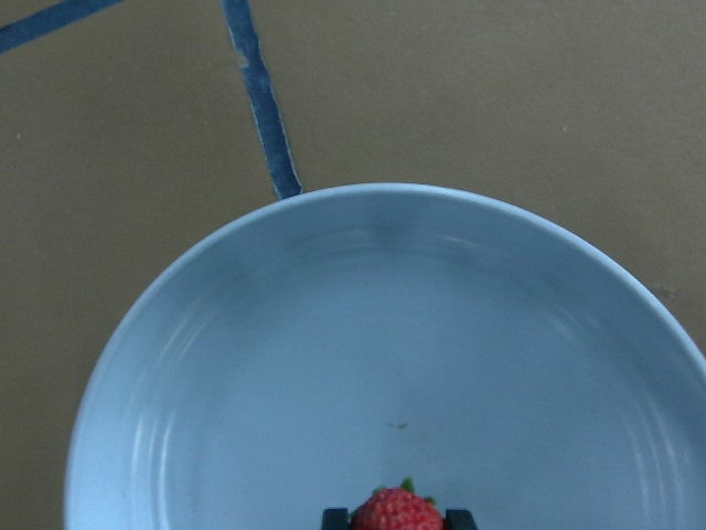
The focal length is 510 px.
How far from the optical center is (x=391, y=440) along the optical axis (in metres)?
0.167

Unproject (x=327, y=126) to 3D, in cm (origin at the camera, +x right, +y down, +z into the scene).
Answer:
(-1.0, -4.8, 17.8)

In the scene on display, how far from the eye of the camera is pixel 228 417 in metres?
0.175

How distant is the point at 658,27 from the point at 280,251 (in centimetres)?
14.0

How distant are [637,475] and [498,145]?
111 millimetres

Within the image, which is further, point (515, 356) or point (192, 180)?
point (192, 180)

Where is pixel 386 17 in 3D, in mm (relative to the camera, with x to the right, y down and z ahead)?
(11, -85, 176)

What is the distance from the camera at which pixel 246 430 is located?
17.4 cm

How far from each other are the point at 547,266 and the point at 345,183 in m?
0.071

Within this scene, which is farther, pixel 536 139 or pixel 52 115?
pixel 52 115

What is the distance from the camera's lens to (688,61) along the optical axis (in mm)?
160

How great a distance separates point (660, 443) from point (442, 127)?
0.385 feet

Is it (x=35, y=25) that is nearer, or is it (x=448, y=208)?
(x=448, y=208)

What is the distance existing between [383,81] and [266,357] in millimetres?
103

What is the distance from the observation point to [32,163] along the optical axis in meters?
0.197

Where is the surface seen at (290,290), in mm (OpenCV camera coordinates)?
(-21, 9, 171)

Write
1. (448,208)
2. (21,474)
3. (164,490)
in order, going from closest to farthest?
(448,208), (164,490), (21,474)

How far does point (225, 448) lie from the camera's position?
0.175 metres

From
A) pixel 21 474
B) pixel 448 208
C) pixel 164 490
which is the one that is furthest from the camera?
pixel 21 474

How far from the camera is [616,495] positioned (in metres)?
0.155

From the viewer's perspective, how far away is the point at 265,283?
170 mm

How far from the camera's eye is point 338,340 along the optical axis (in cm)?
17.0

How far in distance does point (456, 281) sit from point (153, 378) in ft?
0.342
